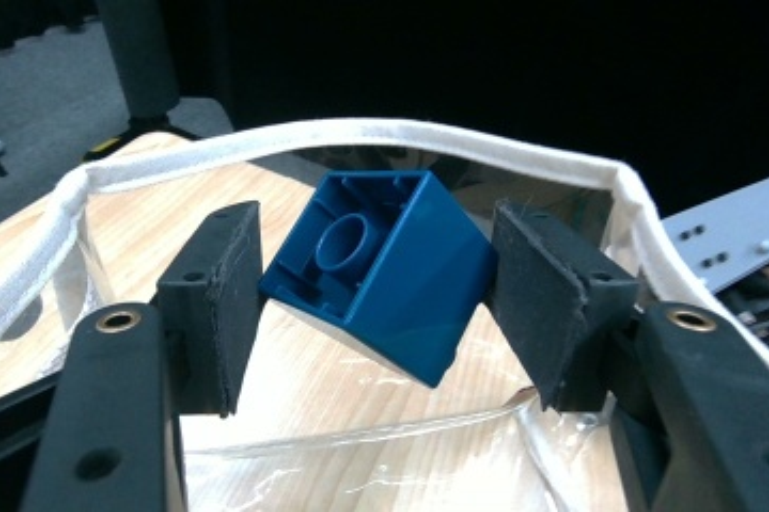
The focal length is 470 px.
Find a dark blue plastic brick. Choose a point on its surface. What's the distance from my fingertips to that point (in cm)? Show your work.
Where the fingertips would meet: pixel (368, 236), depth ≈ 10.8 cm
Dark blue plastic brick: pixel (381, 276), depth ≈ 9.3 cm
Ahead = object depth - fingertip depth = 9.3 - 10.8 = -1.5 cm
Right of the fingertips ≈ 0.2 cm
Down from the fingertips ≈ 0.9 cm
Straight-line distance = √(ahead² + right² + down²) = √((-1.5)² + 0.2² + 0.9²) = 1.8 cm
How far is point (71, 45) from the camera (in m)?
2.14
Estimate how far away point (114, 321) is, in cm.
7.4
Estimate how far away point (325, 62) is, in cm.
113.6
